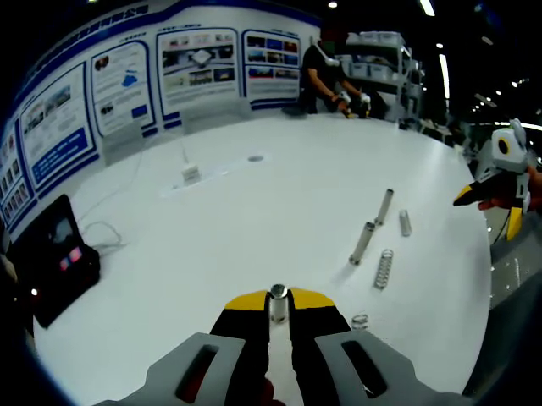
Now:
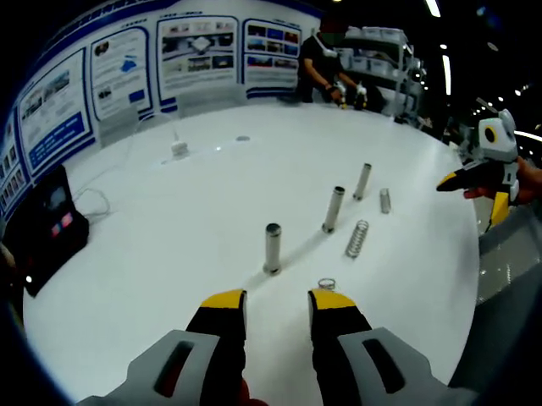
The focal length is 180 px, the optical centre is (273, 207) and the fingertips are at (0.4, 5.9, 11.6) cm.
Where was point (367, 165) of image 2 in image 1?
[389, 191]
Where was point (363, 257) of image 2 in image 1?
[390, 286]
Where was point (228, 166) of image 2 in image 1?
[244, 191]
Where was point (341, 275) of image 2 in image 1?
[372, 308]
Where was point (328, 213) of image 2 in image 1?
[356, 247]
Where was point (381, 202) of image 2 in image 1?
[401, 225]
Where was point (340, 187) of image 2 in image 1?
[370, 223]
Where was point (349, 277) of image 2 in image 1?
[379, 309]
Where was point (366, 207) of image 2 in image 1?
[388, 232]
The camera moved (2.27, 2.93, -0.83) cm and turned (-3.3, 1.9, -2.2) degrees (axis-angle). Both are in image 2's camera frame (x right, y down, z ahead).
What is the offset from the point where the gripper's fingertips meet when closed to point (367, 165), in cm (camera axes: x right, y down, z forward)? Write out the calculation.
Match in image 1: (389, 191)
Lens distortion: too large to triangulate
Depth by eye ≈ 22.3 cm
Right of the camera ≈ 13.0 cm
Down from the camera ≈ -5.9 cm
From the fingertips = (right, down, depth) - fingertips = (13.0, -5.9, 22.3) - (0.4, 5.9, 11.6) = (12.6, -11.8, 10.7) cm
If I closed now, would that point be between the fingertips? no
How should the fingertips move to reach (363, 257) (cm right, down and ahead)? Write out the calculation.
Match in image 1: (390, 286)
Lens distortion: too large to triangulate
Depth by eye ≈ 17.4 cm
Right of the camera ≈ 9.8 cm
Down from the camera ≈ 5.5 cm
From the fingertips = (right, down, depth) - fingertips = (9.8, 5.5, 17.4) - (0.4, 5.9, 11.6) = (9.4, -0.4, 5.8) cm
If I closed now, would that point be between the fingertips? no
